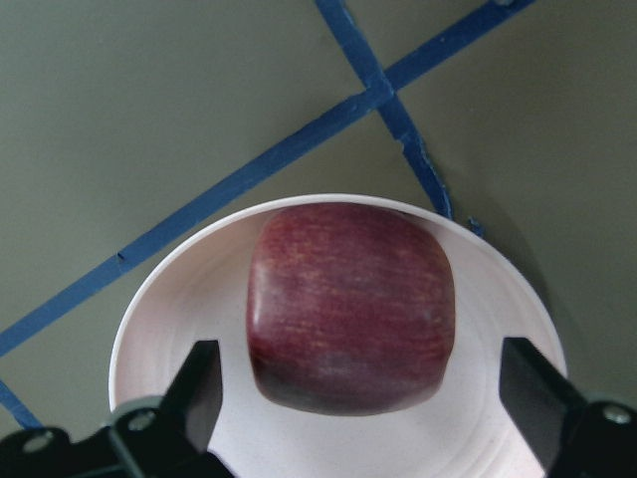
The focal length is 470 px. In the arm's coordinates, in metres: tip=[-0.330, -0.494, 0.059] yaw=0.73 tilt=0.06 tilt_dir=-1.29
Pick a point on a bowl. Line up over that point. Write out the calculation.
Bowl: at (456, 435)
Going straight down, the gripper lands at: (360, 350)
Offset right in the image ≈ 0.048 m
Offset up in the image ≈ -0.075 m
Image right, in the arm's axes = (cos(yaw), sin(yaw)) = (cos(0.73), sin(0.73)) = (0.745, 0.667)
Image up, in the arm's axes = (-sin(yaw), cos(yaw)) = (-0.667, 0.745)
Move = offset right · image right + offset up · image up = 0.048 · (0.745, 0.667) + (-0.075) · (-0.667, 0.745) = (0.086, -0.024) m
Goal = tip + move = (-0.330, -0.494) + (0.086, -0.024) = (-0.244, -0.518) m
Distance to move = √(0.086² + (-0.024)²) = 0.089 m
Lined up already (within 0.02 m)? 0.089 ≥ 0.02, so no
